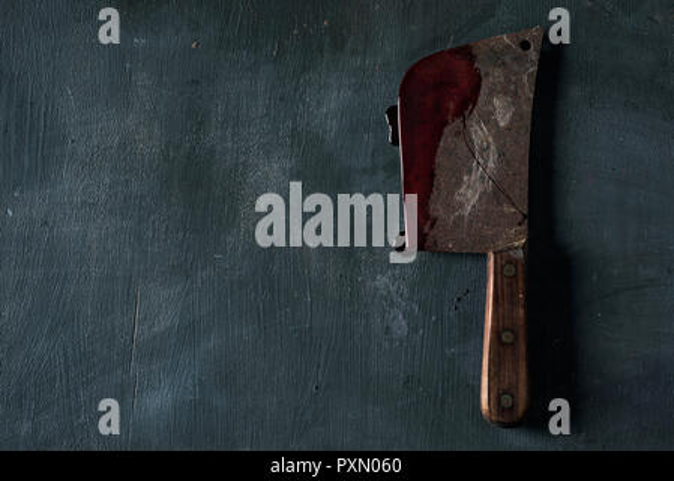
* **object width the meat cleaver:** 3.7 inches
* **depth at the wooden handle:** 28.7 inches
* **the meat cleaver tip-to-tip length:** 11.7 inches
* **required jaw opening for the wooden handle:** 1.2 inches
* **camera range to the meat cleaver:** 29.2 inches
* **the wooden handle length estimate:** 5.3 inches
